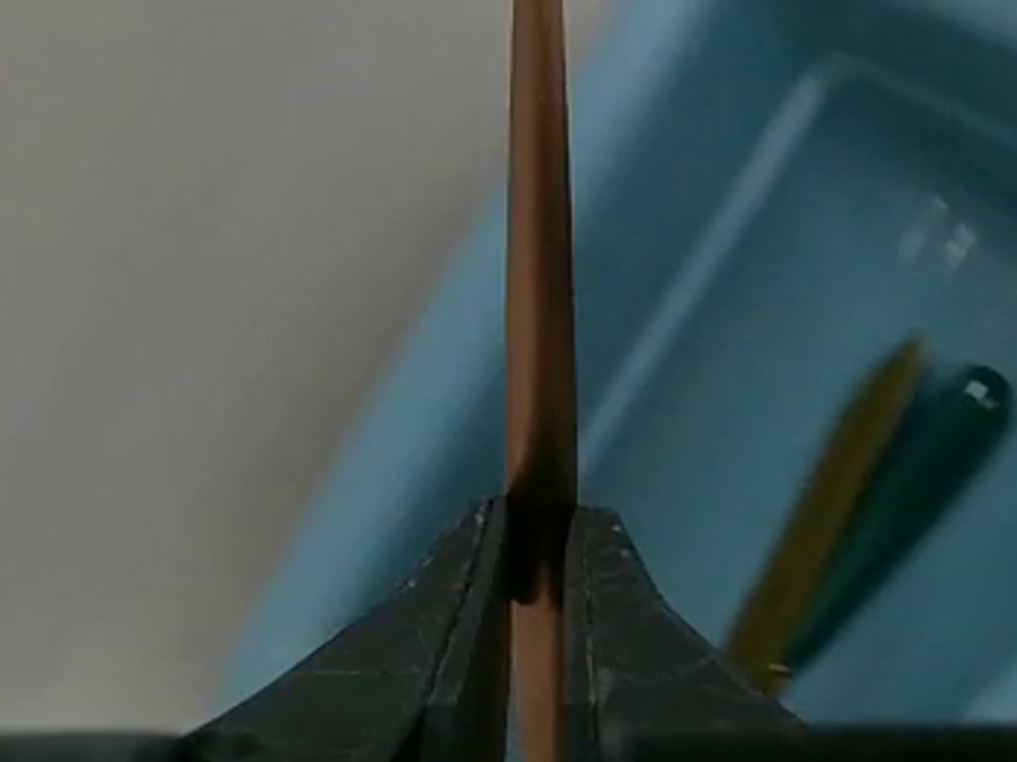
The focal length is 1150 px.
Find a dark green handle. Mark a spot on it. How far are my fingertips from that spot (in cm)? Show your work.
Where the fingertips would meet: at (537, 531), depth ≈ 14.9 cm
Dark green handle: at (956, 432), depth ≈ 24.4 cm
Forward = object depth - fingertip depth = 24.4 - 14.9 = 9.5 cm
Right of the fingertips ≈ 8.5 cm
Down from the fingertips ≈ -1.1 cm
Straight-line distance = √(forward² + right² + down²) = √(9.5² + 8.5² + (-1.1)²) = 12.8 cm
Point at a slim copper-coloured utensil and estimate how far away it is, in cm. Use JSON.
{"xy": [537, 271], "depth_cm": 13.4}
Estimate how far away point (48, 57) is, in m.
0.188
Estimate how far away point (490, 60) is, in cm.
24.6
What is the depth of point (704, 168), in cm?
23.3
